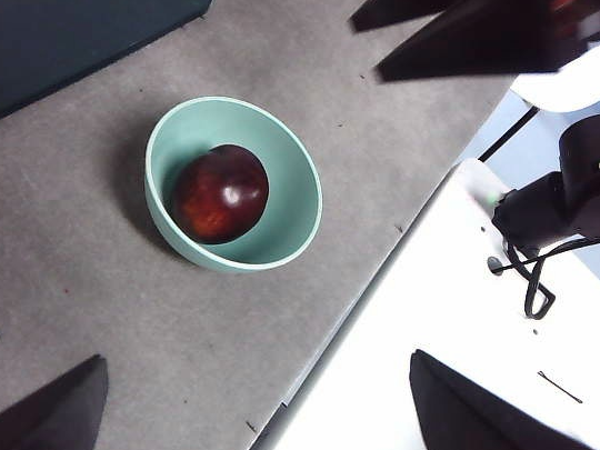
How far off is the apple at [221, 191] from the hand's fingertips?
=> 19.8 cm.
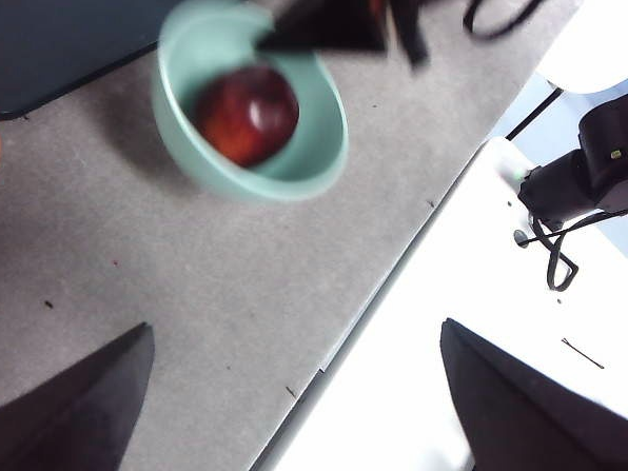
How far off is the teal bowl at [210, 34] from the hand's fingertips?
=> 23.3 cm.
